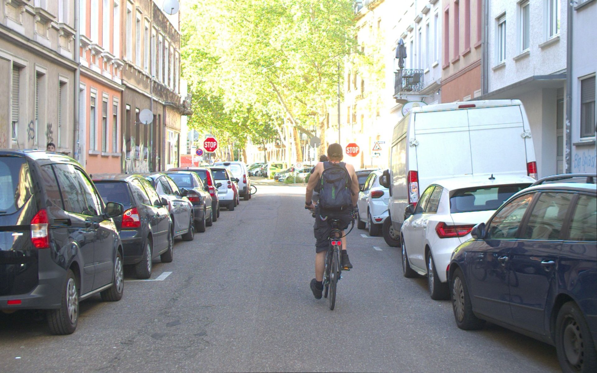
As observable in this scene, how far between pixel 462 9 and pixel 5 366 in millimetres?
30452

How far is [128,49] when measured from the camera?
39040 mm

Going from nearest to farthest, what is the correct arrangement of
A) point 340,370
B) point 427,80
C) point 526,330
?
point 340,370 < point 526,330 < point 427,80

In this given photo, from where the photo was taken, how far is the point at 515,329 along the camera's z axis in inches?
347

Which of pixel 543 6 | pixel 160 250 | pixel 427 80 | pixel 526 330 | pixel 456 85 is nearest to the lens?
pixel 526 330

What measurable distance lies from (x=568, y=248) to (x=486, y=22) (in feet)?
82.0

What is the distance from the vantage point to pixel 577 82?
2139 cm

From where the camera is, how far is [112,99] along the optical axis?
35.6 m

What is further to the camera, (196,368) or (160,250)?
(160,250)

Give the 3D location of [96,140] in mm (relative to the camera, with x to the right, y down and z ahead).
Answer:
(-6162, -1301, 32801)

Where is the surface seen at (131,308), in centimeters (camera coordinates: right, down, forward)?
(-178, 135, 1151)

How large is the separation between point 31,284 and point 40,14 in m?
17.7

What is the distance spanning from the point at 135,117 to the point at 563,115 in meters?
20.5

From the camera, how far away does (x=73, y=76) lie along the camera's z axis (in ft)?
96.0

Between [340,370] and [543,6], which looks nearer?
[340,370]

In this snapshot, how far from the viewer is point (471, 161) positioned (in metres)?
16.4

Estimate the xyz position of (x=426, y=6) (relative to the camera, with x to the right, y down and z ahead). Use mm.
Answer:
(5791, -7838, 47582)

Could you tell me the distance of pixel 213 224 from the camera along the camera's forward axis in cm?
2473

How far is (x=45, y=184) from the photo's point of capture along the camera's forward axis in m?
9.44

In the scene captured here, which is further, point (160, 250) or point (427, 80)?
point (427, 80)

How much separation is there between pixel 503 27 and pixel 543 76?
522 centimetres

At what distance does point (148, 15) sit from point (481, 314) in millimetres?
35416

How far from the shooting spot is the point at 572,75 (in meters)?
21.5
